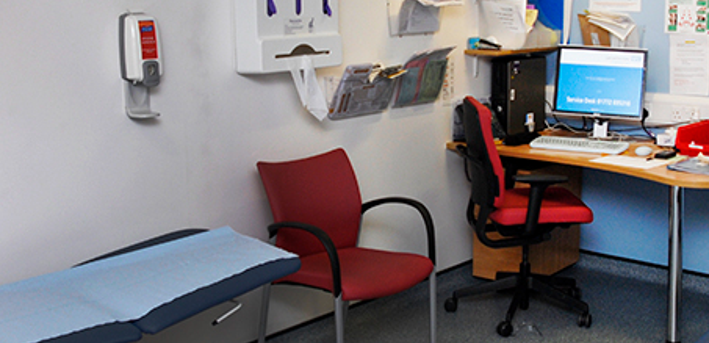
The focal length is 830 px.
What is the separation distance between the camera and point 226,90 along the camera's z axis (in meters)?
3.25

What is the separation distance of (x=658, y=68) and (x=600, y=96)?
377 millimetres

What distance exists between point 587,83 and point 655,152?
1.70ft

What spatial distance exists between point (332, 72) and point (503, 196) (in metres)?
0.90

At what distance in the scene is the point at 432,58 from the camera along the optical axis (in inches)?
156

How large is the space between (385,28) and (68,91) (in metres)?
1.56

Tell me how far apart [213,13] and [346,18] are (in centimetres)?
69

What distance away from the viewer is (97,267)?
263cm

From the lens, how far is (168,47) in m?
3.03

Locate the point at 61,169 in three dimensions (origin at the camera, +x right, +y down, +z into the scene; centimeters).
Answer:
(-99, 0, 281)

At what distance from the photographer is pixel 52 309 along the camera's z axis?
226 cm

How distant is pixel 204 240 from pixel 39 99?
71 centimetres

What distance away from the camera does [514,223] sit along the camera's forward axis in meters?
3.58

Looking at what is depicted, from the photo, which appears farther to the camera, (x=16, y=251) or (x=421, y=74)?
(x=421, y=74)

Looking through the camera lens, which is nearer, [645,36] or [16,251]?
[16,251]

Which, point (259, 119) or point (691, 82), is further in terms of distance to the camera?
point (691, 82)

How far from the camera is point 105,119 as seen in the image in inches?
115

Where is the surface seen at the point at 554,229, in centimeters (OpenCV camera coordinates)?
(99, 29, 409)

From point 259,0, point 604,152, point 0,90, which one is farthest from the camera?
point 604,152

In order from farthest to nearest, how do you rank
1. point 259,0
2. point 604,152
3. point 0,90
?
1. point 604,152
2. point 259,0
3. point 0,90

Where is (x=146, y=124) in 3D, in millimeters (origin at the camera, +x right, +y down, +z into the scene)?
(-757, -170, 3020)

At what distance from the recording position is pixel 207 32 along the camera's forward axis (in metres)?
3.16

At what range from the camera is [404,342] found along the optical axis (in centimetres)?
351
